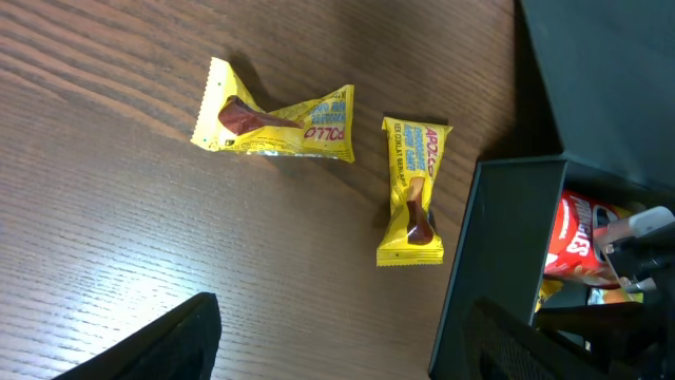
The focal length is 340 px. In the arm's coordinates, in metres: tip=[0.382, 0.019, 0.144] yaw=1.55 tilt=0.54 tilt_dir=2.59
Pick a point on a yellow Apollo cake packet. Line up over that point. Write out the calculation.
Yellow Apollo cake packet: at (303, 130)
Where the gripper would land: (275, 237)
Error right in the picture ≈ 0.012 m
Error up in the picture ≈ 0.071 m
Picture right, in the arm's axes = (cos(yaw), sin(yaw)) = (cos(1.55), sin(1.55)) = (0.021, 1.000)
Picture up, in the arm's axes = (-sin(yaw), cos(yaw)) = (-1.000, 0.021)
Move = error right × picture right + error up × picture up = 0.012 × (0.021, 1.000) + 0.071 × (-1.000, 0.021) = (-0.071, 0.013) m
Goal = tip + move = (0.382, 0.019) + (-0.071, 0.013) = (0.311, 0.032) m
Length of the move = √((-0.071)² + 0.013²) = 0.072 m
Lined up before the move (within 0.02 m)? 0.072 ≥ 0.02, so no
